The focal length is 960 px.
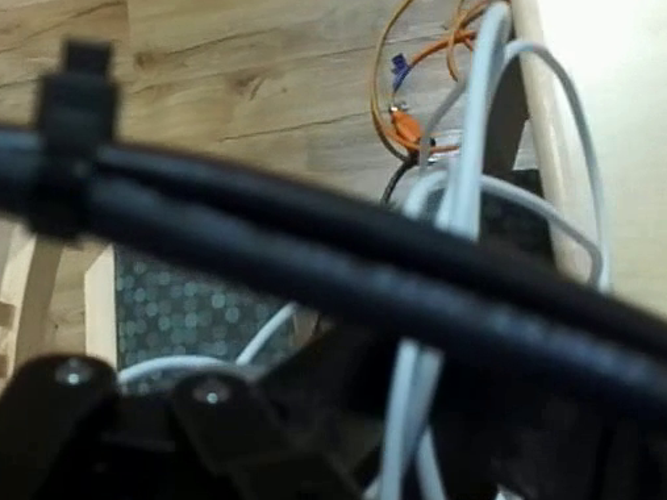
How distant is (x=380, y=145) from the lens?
1455mm

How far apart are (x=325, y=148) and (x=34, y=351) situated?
2.282ft

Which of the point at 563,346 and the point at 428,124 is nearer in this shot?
the point at 563,346

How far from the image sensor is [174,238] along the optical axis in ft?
0.29

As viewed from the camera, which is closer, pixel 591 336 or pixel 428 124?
pixel 591 336

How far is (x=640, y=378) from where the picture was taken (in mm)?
93

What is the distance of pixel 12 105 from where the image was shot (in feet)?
5.05

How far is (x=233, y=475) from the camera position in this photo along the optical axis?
0.10 m

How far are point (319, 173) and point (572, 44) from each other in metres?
0.85

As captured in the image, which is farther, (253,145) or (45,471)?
(253,145)

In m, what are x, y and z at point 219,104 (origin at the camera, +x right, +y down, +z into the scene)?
(-0.181, -0.227, 1.498)

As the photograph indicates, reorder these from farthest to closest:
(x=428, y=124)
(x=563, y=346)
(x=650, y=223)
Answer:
(x=428, y=124) → (x=650, y=223) → (x=563, y=346)

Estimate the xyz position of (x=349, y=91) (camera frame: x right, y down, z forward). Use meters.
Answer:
(0.021, -0.241, 1.478)

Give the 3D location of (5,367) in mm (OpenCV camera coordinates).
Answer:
(-293, 106, 836)

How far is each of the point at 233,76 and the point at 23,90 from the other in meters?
0.35

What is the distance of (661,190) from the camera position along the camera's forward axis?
0.59 metres

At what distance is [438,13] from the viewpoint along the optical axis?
148.6cm

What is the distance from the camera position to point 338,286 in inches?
3.53

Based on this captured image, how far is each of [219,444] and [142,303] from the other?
848 mm

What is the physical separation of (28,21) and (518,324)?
161.5 cm

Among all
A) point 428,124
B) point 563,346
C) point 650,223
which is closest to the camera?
point 563,346

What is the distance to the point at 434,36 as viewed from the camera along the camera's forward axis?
148.0 centimetres

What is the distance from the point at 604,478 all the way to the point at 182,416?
6.3cm
